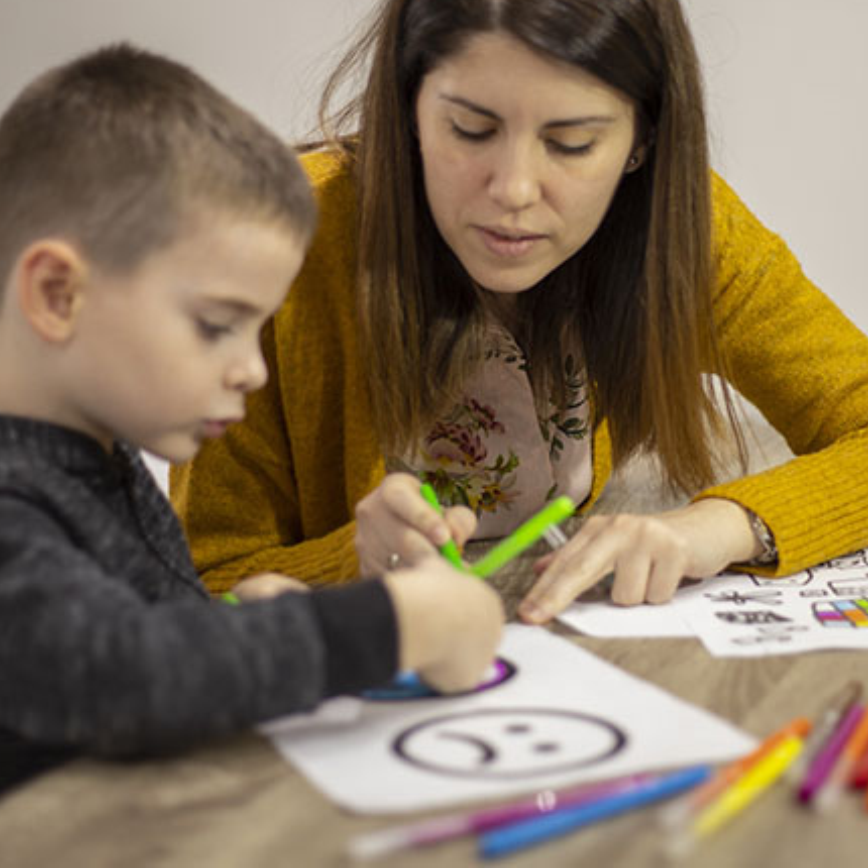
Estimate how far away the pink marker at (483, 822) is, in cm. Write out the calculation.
Opposite edges: (346, 849), (655, 775)
Actual size parallel to the image plane ≈ 12.9 cm
Apparent size = sqrt((655 - 346)^2 + (849 - 775)^2) = 318 px
Focal length ≈ 1530 px
Depth = focal length * actual size / apparent size = 1530 * 12.9 / 318 = 62.1 cm
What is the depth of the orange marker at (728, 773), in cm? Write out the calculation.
Opposite edges: (664, 824), (810, 721)
Actual size parallel to the image plane ≈ 7.7 cm
Apparent size = sqrt((810 - 664)^2 + (824 - 721)^2) = 179 px
Depth = focal length * actual size / apparent size = 1530 * 7.7 / 179 = 65.8 cm
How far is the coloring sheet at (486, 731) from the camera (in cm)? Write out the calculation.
Opposite edges: (264, 728), (752, 747)
Actual size parallel to the image plane ≈ 23.2 cm
Apparent size = sqrt((752 - 264)^2 + (747 - 728)^2) = 488 px
Depth = focal length * actual size / apparent size = 1530 * 23.2 / 488 = 72.7 cm
